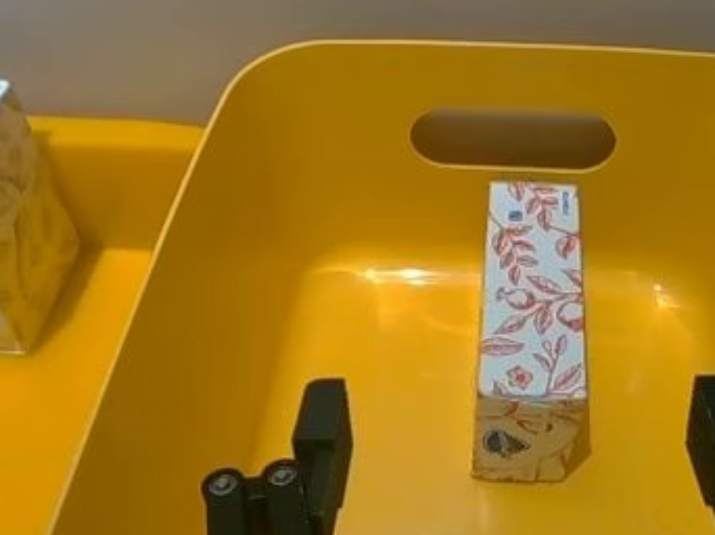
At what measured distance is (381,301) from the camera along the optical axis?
369 mm

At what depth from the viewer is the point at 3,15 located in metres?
0.333

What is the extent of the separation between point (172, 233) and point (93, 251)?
6.37 inches

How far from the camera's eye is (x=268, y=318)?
0.341m

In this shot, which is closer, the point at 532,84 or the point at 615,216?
the point at 532,84

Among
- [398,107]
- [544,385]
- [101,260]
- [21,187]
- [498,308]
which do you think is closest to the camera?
[544,385]

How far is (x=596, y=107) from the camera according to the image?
0.302 metres

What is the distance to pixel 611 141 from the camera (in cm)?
32.4

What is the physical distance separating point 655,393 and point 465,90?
5.75 inches

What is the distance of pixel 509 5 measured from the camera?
0.289 metres

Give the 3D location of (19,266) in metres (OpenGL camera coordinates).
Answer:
(-0.133, 0.001, -0.347)

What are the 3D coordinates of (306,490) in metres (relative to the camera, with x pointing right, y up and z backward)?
(-0.009, -0.040, -0.152)

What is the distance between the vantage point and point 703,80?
283 millimetres

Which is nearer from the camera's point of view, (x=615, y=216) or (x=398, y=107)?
(x=398, y=107)

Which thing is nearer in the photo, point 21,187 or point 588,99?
point 588,99

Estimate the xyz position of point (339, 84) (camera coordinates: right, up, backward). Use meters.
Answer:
(-0.006, 0.069, -0.311)

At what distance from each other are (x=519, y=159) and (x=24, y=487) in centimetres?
23.3

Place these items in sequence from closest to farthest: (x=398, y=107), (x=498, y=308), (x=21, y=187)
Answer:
1. (x=498, y=308)
2. (x=398, y=107)
3. (x=21, y=187)

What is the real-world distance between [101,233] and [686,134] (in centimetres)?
26.1

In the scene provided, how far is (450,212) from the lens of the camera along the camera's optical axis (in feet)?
1.163

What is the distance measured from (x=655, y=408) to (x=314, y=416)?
0.686ft

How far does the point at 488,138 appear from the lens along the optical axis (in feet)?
1.096

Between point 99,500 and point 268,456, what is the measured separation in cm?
11.7
